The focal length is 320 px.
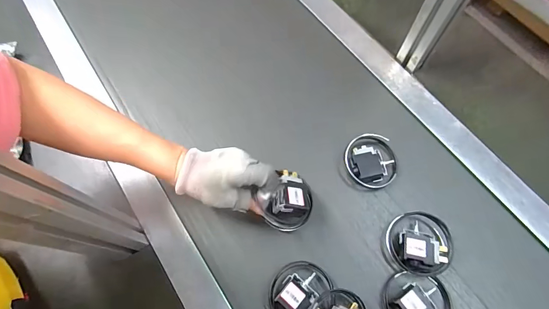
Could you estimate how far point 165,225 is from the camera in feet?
1.44

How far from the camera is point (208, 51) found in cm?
163.6

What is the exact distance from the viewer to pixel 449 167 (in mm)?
479

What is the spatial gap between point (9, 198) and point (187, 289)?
0.827 feet

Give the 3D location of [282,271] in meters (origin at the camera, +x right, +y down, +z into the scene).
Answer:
(0.010, 0.152, 0.410)

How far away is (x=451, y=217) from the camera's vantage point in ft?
1.54

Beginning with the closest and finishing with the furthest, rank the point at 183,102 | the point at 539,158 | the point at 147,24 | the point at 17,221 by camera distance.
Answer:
1. the point at 17,221
2. the point at 539,158
3. the point at 147,24
4. the point at 183,102

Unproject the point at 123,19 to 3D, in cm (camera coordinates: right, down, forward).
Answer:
(-72.4, -64.2, 150.7)

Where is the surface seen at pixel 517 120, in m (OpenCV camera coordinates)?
(0.383, -0.053, 0.497)

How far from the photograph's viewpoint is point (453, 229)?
0.46 m

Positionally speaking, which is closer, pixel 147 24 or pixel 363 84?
pixel 363 84

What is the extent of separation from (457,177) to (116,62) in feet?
5.54

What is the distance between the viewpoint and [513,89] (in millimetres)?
505

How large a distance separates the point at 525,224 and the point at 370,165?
224mm

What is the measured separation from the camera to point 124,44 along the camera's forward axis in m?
1.59

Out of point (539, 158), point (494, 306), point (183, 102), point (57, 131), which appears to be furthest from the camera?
point (183, 102)

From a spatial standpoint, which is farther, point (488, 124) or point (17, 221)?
point (488, 124)

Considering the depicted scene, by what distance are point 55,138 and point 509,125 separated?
628mm

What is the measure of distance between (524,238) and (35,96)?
24.11 inches

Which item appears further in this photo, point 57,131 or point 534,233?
point 534,233

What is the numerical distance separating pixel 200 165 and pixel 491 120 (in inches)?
18.55

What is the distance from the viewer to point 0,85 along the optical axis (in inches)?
10.92

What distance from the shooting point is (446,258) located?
404 mm
